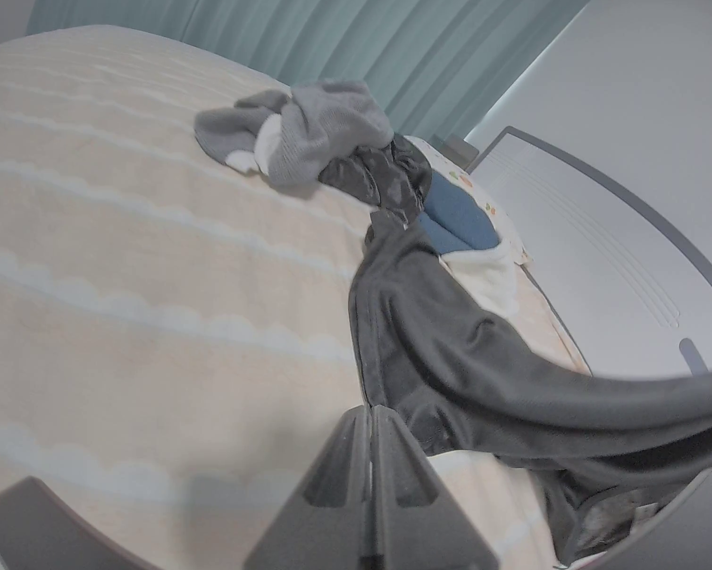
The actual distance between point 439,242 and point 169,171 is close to 345 mm.
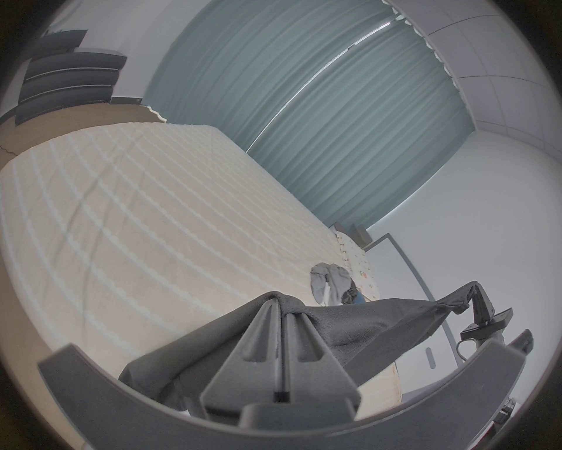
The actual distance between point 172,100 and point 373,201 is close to 2598 mm.
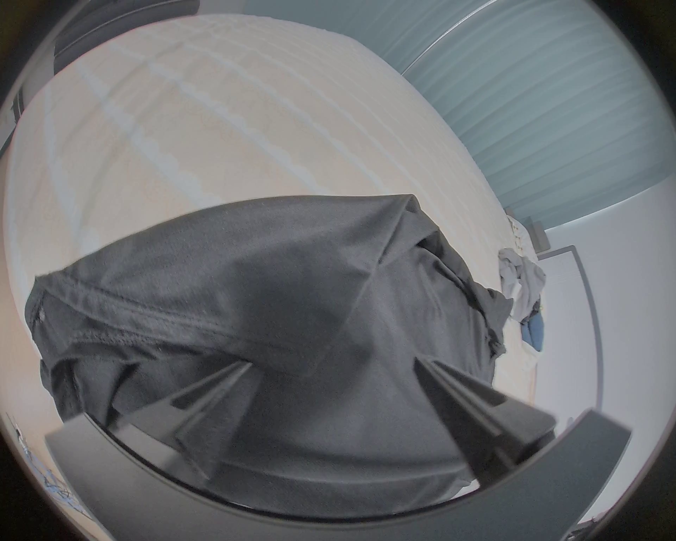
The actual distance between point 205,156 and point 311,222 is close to 99 mm.
